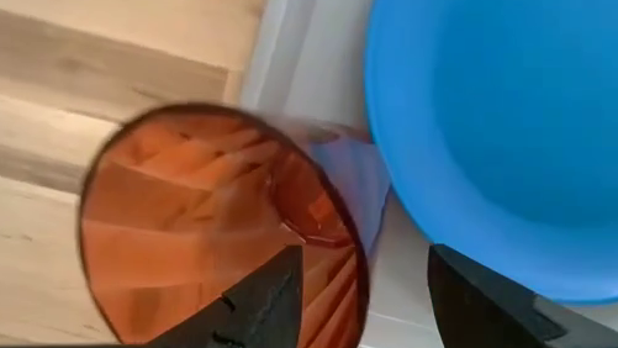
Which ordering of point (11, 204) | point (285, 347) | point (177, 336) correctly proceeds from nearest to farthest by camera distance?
1. point (177, 336)
2. point (285, 347)
3. point (11, 204)

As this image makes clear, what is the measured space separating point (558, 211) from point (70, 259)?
28.3 cm

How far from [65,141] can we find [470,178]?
9.00 inches

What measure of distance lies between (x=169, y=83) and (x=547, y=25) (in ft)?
0.706

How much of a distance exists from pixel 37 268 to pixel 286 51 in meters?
0.188

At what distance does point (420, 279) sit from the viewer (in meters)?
0.228

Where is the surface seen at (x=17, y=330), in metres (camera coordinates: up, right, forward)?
(-0.091, -0.168, 0.236)

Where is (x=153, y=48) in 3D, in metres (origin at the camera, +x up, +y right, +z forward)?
(0.069, -0.085, 0.228)

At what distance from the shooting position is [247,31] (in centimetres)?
22.6

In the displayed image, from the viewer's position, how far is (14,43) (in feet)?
0.752

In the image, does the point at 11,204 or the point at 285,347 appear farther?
the point at 11,204

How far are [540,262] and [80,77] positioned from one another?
0.276 m

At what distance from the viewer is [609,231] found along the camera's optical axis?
218 mm

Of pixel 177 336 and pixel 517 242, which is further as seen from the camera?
pixel 517 242

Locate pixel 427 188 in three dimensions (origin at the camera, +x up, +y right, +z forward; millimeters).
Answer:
(-8, 65, 214)

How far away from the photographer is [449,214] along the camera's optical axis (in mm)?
214

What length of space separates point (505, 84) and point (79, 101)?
9.41 inches

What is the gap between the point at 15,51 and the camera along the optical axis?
22.9 centimetres

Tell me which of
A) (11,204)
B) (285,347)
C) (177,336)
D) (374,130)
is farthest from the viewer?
(11,204)

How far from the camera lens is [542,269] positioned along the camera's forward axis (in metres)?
0.213

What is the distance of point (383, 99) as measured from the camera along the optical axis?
20.9cm

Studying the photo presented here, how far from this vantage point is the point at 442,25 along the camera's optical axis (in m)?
0.218

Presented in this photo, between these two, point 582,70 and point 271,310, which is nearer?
point 271,310
